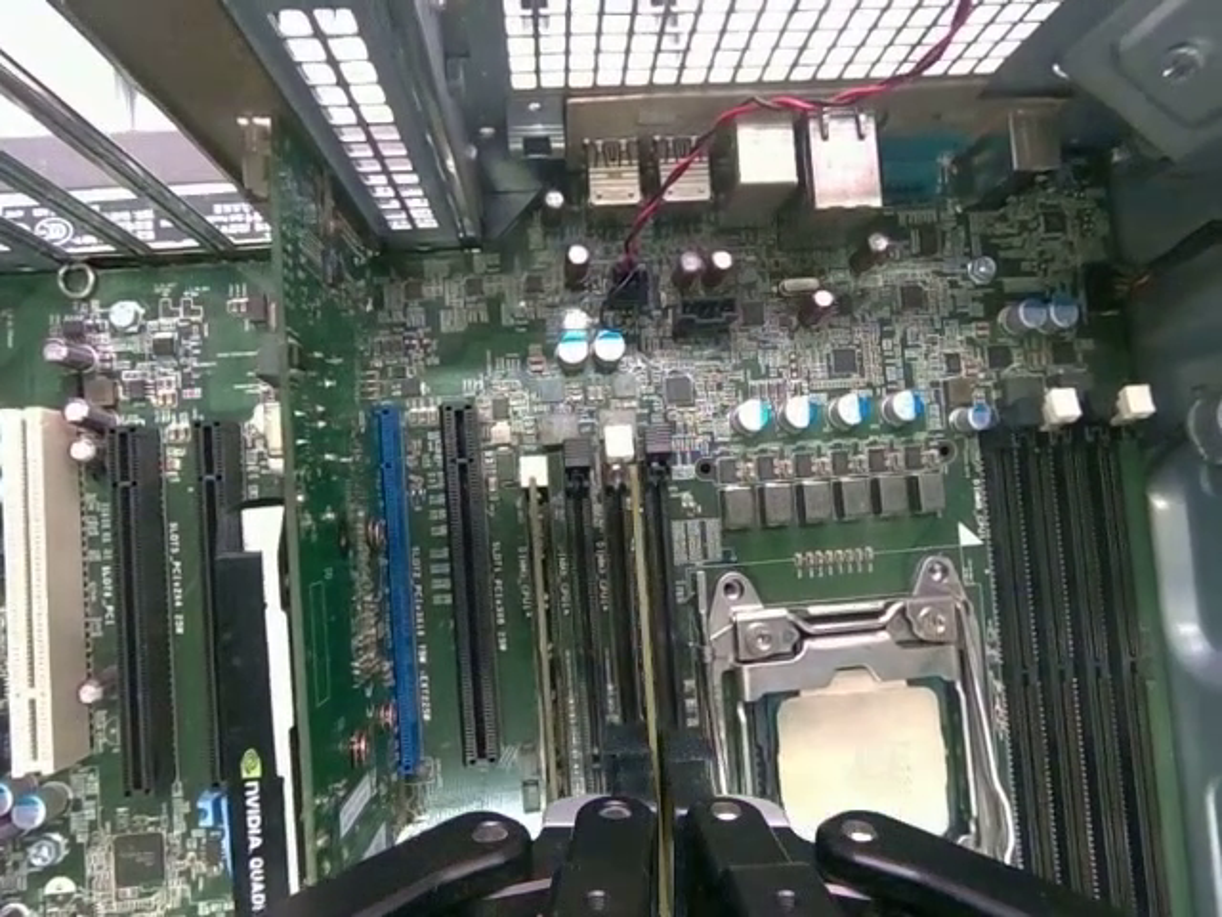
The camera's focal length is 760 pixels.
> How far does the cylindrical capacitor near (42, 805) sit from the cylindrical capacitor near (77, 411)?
95 mm
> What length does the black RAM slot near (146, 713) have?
90 mm
